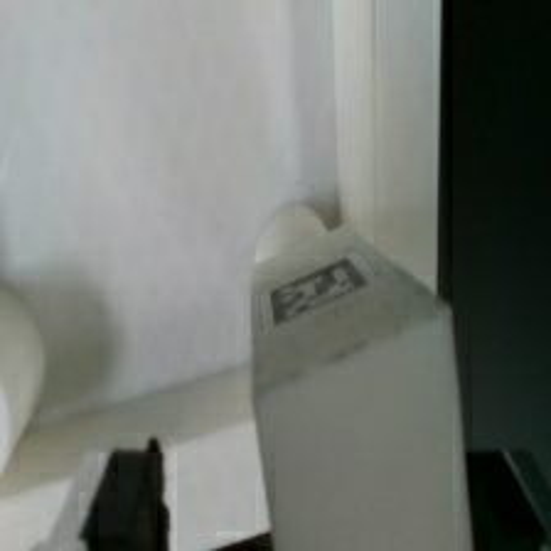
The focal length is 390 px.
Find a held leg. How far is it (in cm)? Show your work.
Location: (345, 370)
Edges: (255, 388), (456, 371)
Apparent size = √((456 - 255)² + (388 - 371)²) = 202 px
Real size ≈ 3.7 cm
Distance = focal length · real size / apparent size = 390 · 3.7 / 202 = 7.1 cm
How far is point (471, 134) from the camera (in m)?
0.153
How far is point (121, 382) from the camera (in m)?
0.153
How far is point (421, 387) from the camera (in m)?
0.071
